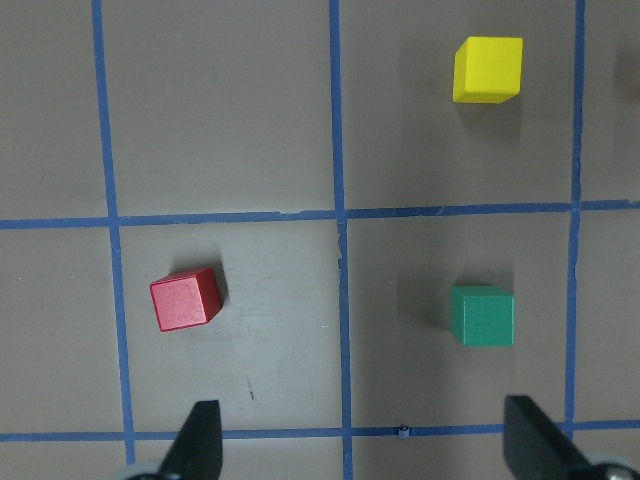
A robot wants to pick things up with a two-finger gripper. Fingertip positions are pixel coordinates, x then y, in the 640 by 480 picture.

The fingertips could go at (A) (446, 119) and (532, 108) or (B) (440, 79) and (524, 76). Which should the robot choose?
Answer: B

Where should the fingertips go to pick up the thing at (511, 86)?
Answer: [[439, 68], [525, 74]]

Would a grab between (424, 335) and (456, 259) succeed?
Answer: No

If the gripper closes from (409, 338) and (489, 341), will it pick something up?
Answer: No

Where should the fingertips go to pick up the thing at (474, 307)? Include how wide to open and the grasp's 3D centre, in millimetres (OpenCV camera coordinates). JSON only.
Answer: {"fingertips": [[474, 350], [484, 273]], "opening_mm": 79, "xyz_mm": [156, 74, 465]}

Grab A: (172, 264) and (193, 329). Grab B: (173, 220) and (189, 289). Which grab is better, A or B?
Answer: A

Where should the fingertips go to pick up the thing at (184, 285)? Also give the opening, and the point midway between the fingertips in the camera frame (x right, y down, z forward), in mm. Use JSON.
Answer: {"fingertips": [[178, 264], [199, 328]], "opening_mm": 70, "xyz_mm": [-139, 59, 476]}

